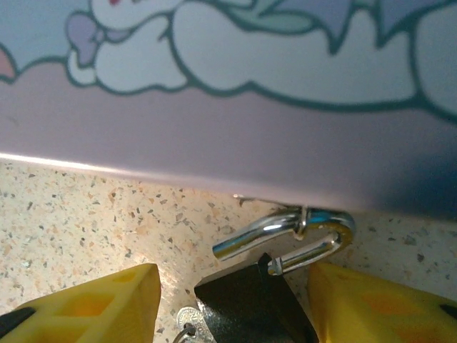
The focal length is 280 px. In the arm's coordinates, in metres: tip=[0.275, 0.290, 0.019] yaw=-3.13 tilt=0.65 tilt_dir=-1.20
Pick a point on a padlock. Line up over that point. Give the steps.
Padlock: pixel (248, 304)
Where the gripper would land: (233, 278)
Offset right in the picture ≈ 0.006 m
Offset up in the picture ≈ -0.006 m
Picture right, in the arm's axes = (cos(yaw), sin(yaw)) = (cos(-3.13), sin(-3.13)) = (-1.000, -0.012)
Picture up, in the arm's axes = (-sin(yaw), cos(yaw)) = (0.012, -1.000)
Move = offset right × picture right + offset up × picture up = 0.006 × (-1.000, -0.012) + (-0.006) × (0.012, -1.000) = (-0.006, 0.006) m
New position = tip + move = (0.275, 0.290) + (-0.006, 0.006) = (0.269, 0.296) m
Distance to move = √((-0.006)² + 0.006²) = 0.008 m
Lined up to begin with (within 0.02 m)? 0.008 < 0.02, so yes
